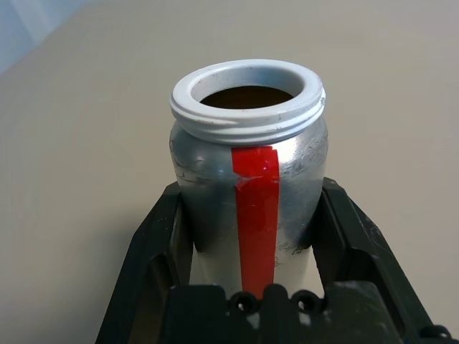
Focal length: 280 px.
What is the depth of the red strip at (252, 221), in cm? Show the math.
Real size ≈ 1.2 cm
Edge pixels: (238, 223), (277, 220)
Apparent size = √((277 - 238)² + (223 - 220)²) = 39 px
Depth = focal length · real size / apparent size = 280 · 1.2 / 39 = 8.6 cm
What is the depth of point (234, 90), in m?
0.102
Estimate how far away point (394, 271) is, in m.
0.070
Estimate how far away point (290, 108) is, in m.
0.075
